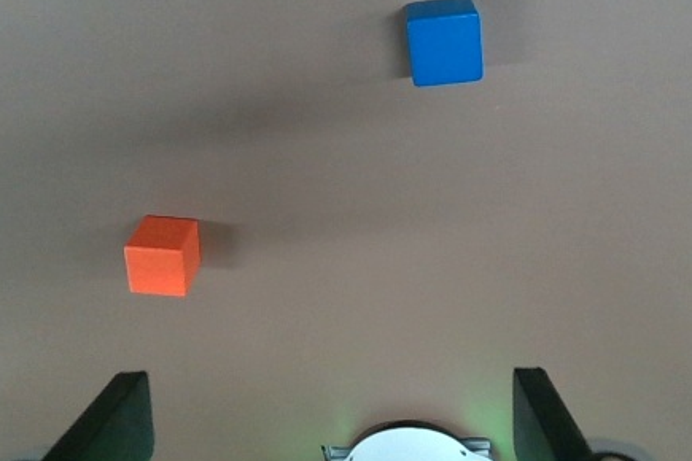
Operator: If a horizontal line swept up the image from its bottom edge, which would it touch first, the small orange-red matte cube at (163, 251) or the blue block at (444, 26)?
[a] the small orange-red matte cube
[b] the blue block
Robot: [a] the small orange-red matte cube
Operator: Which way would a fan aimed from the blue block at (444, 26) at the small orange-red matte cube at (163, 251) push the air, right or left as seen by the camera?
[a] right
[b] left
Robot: [b] left
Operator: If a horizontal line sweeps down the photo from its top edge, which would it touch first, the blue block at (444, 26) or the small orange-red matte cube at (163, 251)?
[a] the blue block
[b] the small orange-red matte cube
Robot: [a] the blue block
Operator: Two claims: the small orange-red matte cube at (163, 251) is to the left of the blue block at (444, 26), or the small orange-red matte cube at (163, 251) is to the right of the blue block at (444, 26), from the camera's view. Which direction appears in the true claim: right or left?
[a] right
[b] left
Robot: [b] left
